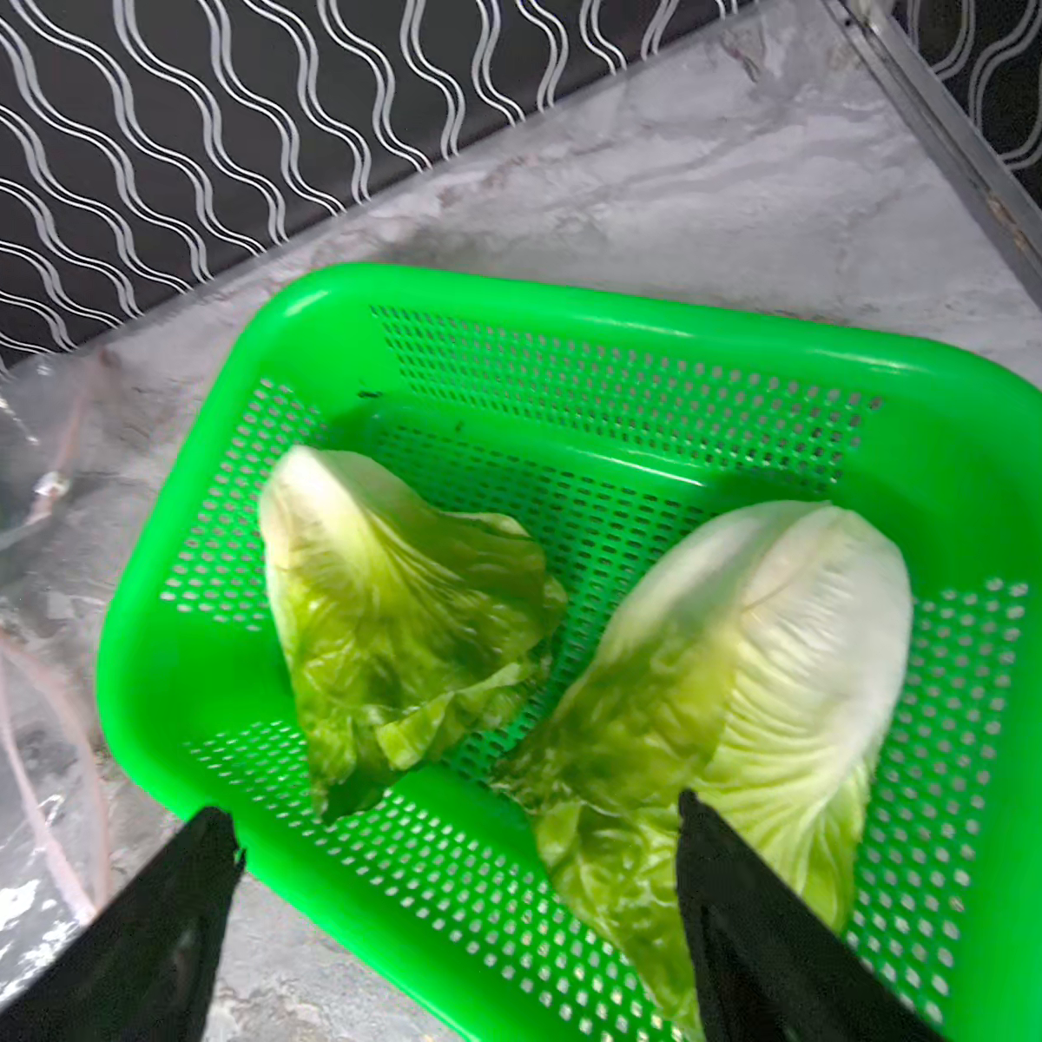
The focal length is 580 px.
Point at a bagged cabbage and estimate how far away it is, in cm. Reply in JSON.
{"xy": [735, 696], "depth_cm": 19.9}
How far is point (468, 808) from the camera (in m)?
0.301
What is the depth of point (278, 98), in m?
0.463
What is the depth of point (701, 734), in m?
0.197
